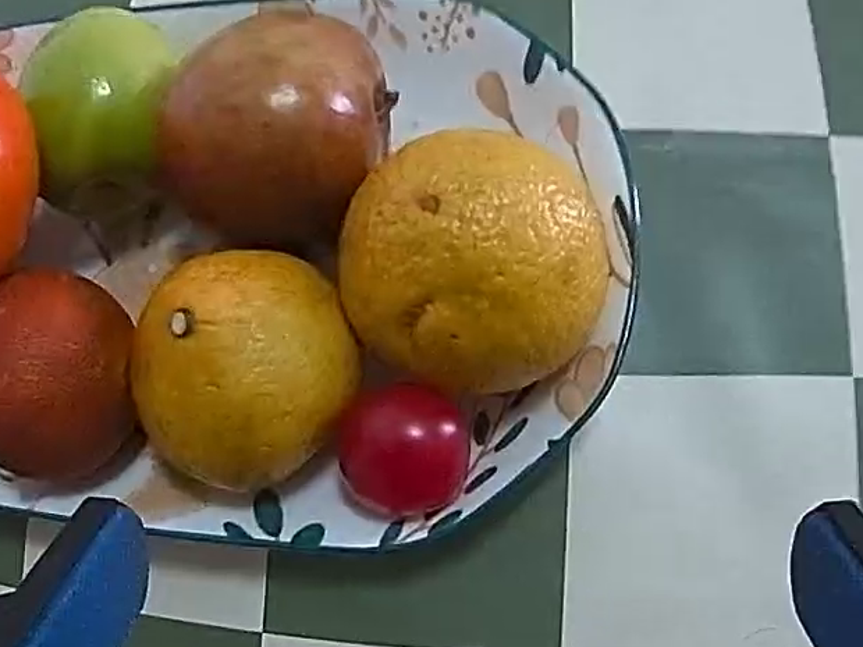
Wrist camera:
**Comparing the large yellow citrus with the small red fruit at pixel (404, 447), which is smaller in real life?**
small red fruit

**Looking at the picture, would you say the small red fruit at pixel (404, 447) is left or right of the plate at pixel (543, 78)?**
left

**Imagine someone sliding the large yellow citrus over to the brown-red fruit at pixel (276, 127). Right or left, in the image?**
left

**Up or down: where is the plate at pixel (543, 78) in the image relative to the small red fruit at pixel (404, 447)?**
up

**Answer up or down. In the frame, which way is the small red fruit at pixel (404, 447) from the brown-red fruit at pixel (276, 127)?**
down

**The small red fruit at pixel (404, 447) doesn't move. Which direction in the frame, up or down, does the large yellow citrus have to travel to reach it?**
down

